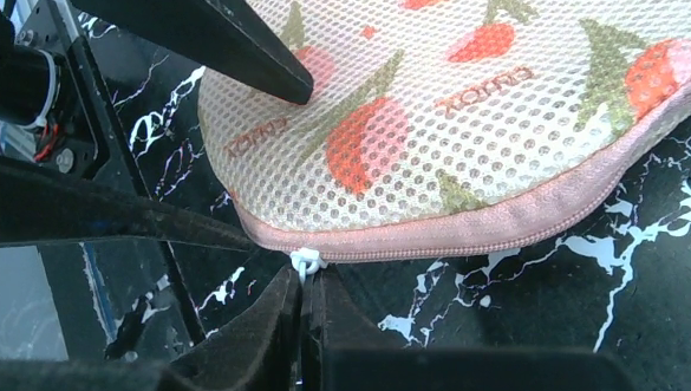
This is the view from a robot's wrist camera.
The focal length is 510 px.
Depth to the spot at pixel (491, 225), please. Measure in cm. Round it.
11
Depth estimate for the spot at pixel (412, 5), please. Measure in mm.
165
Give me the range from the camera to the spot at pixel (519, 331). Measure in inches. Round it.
8
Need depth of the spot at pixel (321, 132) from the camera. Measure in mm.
139
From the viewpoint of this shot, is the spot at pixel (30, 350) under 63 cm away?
yes
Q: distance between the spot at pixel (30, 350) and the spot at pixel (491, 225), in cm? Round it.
41
